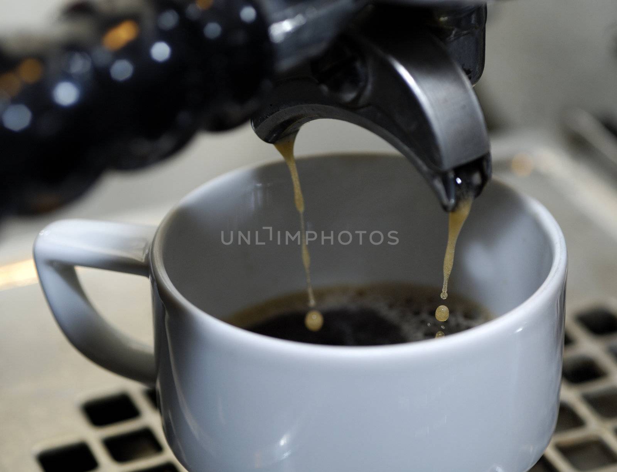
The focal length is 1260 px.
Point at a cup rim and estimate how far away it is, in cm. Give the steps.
Pixel: (384, 349)
Edge pixels: (156, 281), (560, 288)
Size in pixels = √((560 - 156)² + (288 - 281)²) = 404 px
Actual size ≈ 7.5 cm
Distance from the camera = focal length × actual size / size in pixels = 1260 × 7.5 / 404 = 23.4 cm
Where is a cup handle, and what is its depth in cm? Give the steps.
Pixel: (73, 298)
Edge pixels: (75, 219), (120, 375)
Size in pixels = √((120 - 75)² + (375 - 219)²) = 162 px
Actual size ≈ 3.5 cm
Distance from the camera = focal length × actual size / size in pixels = 1260 × 3.5 / 162 = 27.2 cm
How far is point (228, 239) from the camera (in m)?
0.291
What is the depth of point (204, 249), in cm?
28.5
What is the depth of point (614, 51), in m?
0.385
